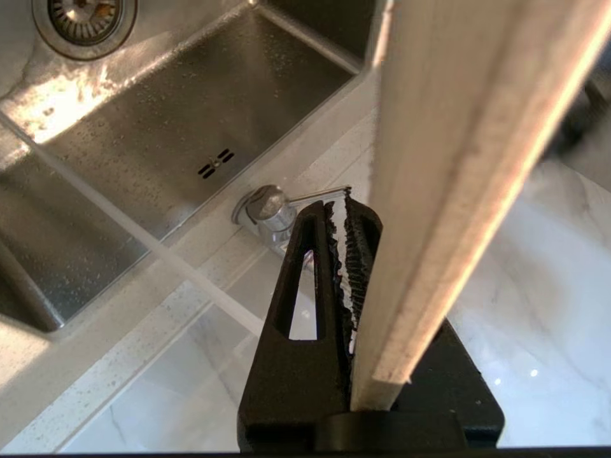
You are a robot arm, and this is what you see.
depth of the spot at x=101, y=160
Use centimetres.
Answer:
47.9 cm
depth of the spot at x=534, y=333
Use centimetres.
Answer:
53.2 cm
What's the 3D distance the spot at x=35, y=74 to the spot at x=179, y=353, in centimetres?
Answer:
34.8 cm
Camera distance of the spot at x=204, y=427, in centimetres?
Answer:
46.1 cm
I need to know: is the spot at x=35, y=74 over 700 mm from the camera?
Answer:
no
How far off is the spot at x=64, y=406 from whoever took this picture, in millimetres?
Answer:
447 mm
